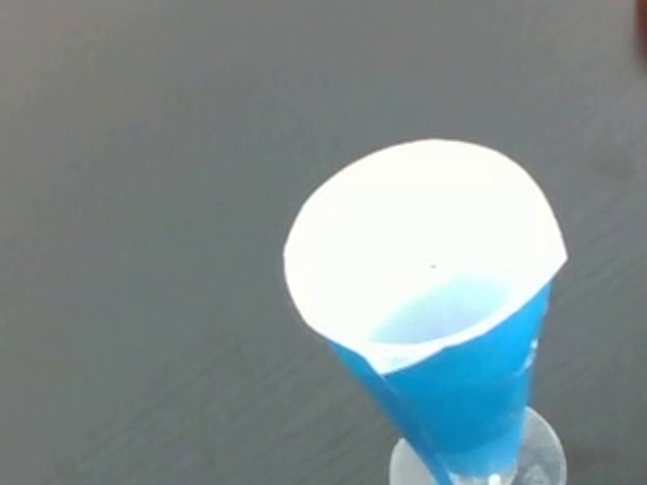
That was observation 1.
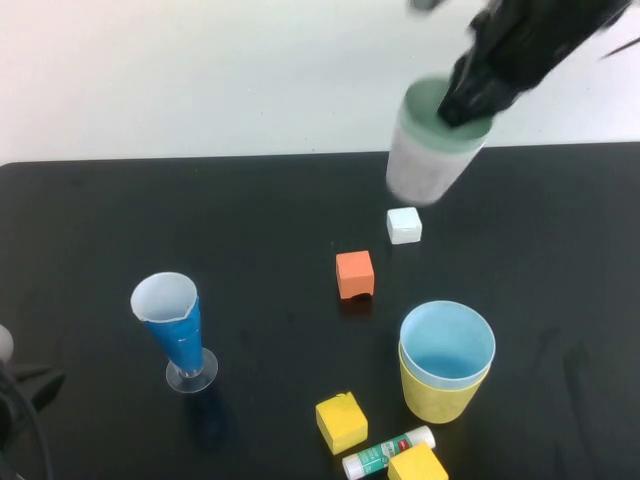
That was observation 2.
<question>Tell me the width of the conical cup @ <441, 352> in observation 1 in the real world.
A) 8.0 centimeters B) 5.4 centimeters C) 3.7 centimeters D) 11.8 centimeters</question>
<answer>B</answer>
